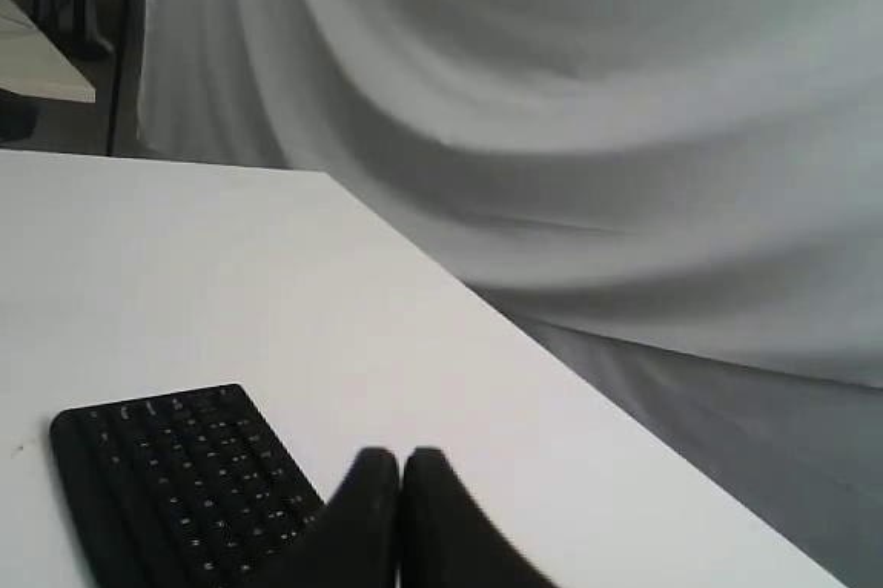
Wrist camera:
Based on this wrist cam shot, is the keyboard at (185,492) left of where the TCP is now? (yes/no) yes
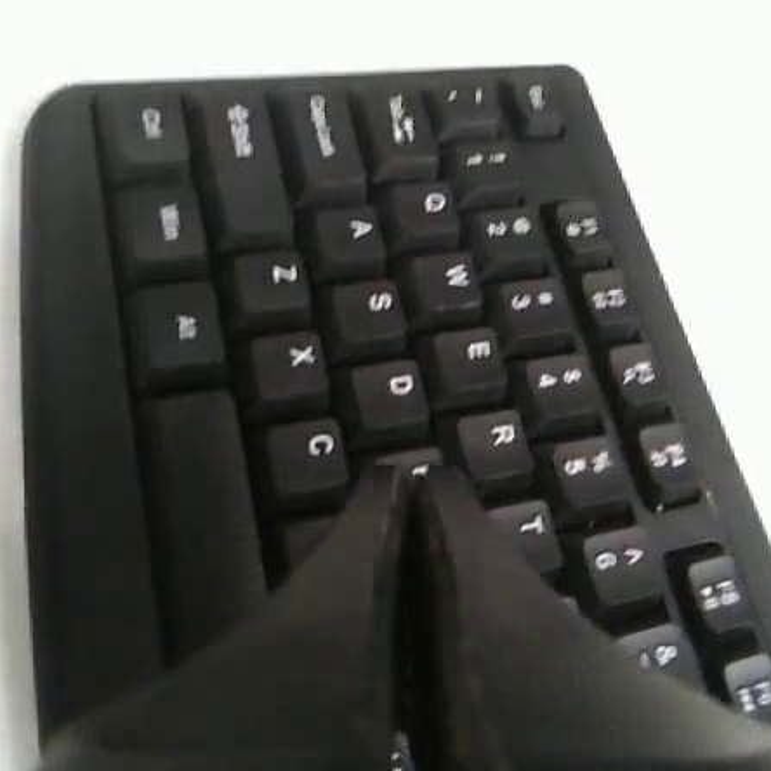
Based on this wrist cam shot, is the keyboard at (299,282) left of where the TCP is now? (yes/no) yes
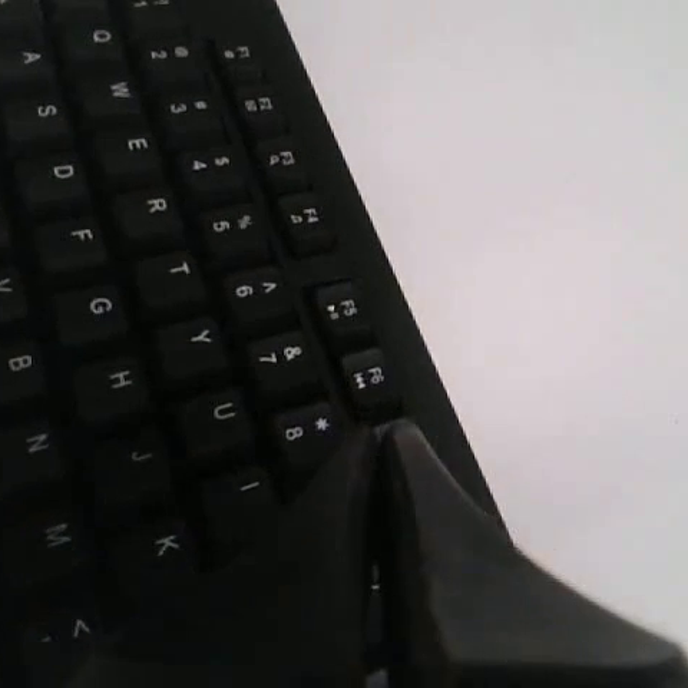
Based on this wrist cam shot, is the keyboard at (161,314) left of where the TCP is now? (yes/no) yes
